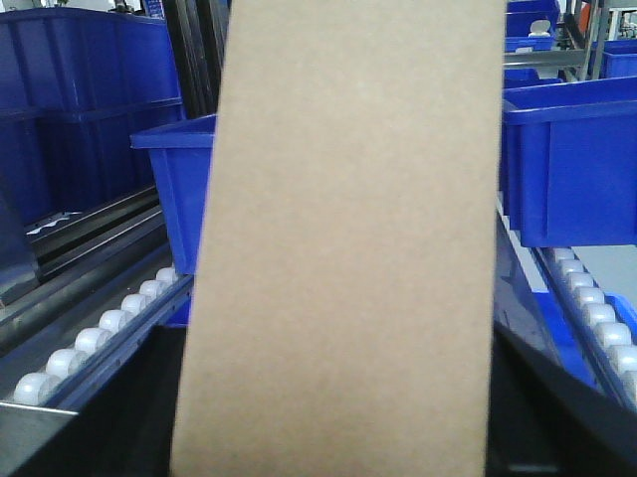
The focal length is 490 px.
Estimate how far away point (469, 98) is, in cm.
8.2
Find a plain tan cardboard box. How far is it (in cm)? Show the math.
Location: (336, 362)
Endpoints: (204, 232), (492, 245)
Size in the image = √((492 - 204)² + (245 - 232)²) = 288 px
Real size ≈ 4.8 cm
Distance = focal length × real size / size in the image = 490 × 4.8 / 288 = 8.2 cm
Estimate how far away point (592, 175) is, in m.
0.535
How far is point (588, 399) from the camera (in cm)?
7.8
